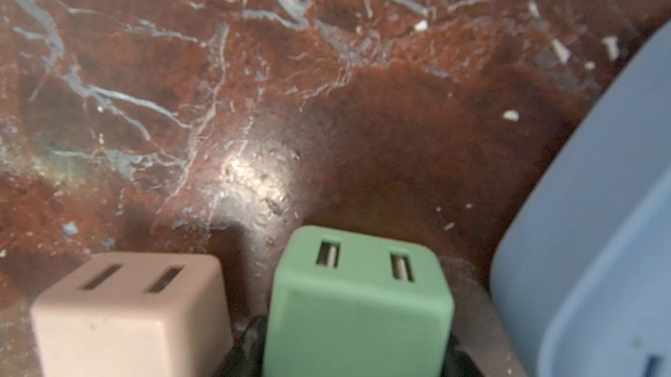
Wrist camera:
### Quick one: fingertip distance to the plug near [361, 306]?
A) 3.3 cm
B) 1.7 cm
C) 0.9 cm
A) 3.3 cm

